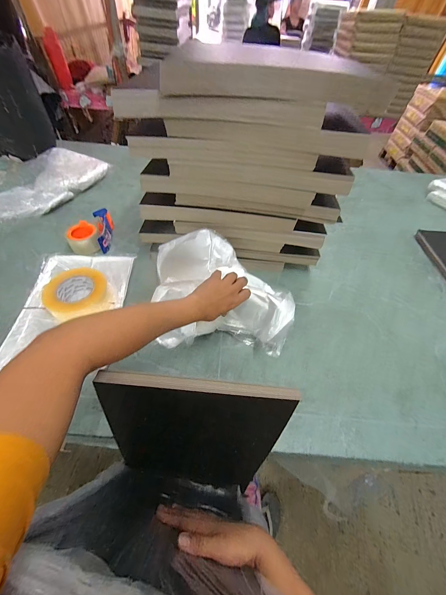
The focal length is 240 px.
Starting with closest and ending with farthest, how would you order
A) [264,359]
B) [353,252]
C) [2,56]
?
[264,359] < [353,252] < [2,56]

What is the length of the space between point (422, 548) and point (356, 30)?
280.6cm

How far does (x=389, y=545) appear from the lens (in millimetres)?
1014

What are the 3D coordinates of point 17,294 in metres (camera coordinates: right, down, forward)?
(-0.548, -0.008, 0.639)

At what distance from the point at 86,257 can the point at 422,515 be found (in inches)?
67.93

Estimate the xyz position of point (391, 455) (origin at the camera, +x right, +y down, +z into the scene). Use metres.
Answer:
(0.304, 0.283, 0.432)

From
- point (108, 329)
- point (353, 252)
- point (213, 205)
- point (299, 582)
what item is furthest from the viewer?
point (353, 252)

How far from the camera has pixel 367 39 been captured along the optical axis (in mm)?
1537

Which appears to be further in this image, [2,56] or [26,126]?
[26,126]

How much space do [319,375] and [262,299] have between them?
20.2 centimetres

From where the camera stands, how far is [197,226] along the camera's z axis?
621 millimetres

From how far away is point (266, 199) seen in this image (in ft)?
1.844

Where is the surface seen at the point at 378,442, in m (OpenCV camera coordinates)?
(0.285, 0.265, 0.440)

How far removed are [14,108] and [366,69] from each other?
6.897 feet

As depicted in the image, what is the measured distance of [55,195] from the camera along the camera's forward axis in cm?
82.8

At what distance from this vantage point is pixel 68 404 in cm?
22.5

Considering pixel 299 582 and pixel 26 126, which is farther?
pixel 26 126

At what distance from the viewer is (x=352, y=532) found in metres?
1.037

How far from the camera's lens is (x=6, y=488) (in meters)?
0.156

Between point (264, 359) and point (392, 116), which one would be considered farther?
point (392, 116)

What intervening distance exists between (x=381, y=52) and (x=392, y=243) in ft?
5.473

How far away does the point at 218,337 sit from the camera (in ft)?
1.832

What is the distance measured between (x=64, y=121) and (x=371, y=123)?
240.8cm
